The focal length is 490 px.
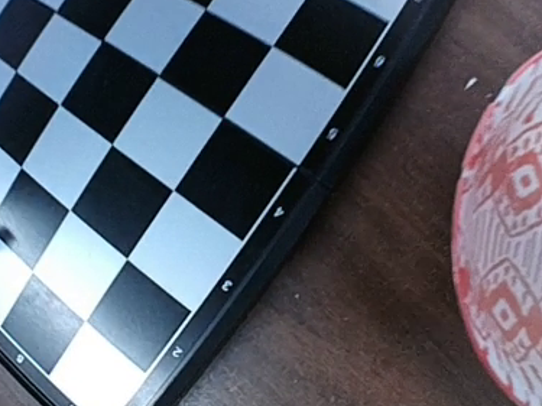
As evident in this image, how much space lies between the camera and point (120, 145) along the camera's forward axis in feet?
0.59

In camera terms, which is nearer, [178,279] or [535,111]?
[535,111]

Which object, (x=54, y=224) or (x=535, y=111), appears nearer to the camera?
(x=535, y=111)

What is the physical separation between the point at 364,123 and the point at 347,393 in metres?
0.10

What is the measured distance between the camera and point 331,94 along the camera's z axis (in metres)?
0.17

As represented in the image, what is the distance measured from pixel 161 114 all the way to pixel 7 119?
74 mm

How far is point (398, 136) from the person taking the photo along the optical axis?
0.18 metres

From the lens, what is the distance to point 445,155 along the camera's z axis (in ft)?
0.59

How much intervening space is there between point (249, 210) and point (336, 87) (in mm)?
53

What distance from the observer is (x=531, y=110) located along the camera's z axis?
0.475 ft

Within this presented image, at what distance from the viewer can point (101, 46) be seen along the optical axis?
0.18m

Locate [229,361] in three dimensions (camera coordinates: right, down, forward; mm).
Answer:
(-15, 62, 186)

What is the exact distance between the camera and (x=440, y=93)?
0.18 m

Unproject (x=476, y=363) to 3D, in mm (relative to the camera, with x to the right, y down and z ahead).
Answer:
(80, 61, 172)

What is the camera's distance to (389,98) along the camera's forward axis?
170 millimetres

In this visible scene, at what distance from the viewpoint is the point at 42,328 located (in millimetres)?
181

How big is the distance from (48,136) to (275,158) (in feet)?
0.31

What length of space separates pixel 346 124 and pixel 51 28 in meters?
0.13

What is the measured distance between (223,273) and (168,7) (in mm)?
106

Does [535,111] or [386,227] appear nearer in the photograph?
[535,111]

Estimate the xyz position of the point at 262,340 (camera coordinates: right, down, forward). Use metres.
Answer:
(-0.003, 0.053, 0.185)
